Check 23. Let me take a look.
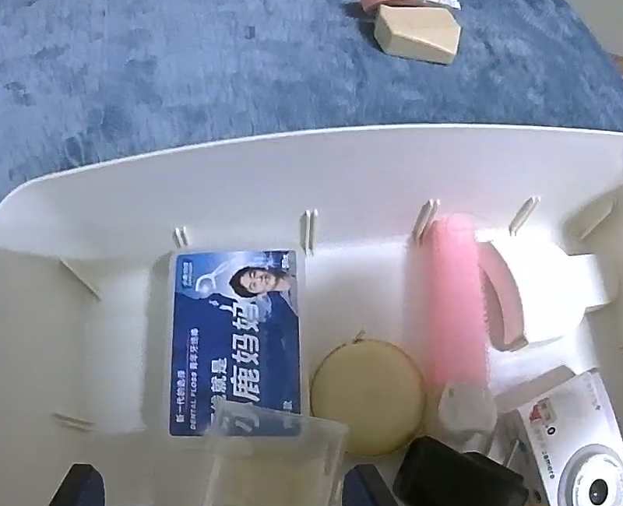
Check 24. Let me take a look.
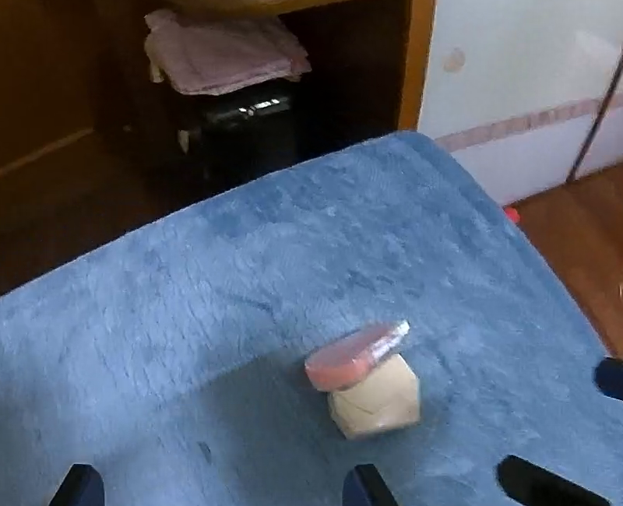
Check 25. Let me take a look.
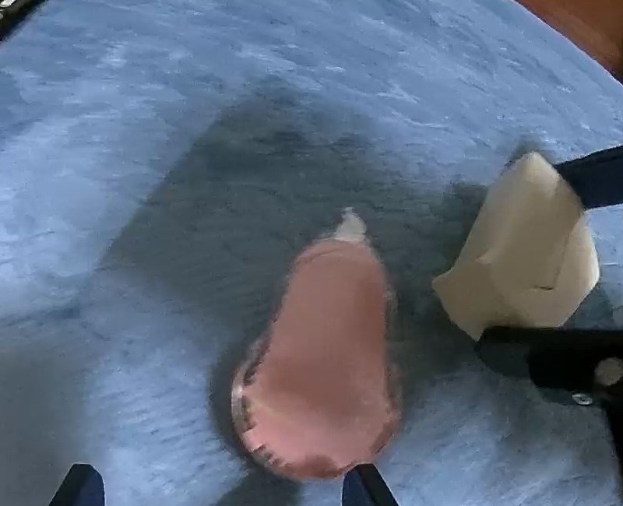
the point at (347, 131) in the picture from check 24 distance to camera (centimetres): 92.7
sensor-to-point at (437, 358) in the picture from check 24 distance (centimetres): 32.4
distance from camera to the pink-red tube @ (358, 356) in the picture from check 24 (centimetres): 28.6
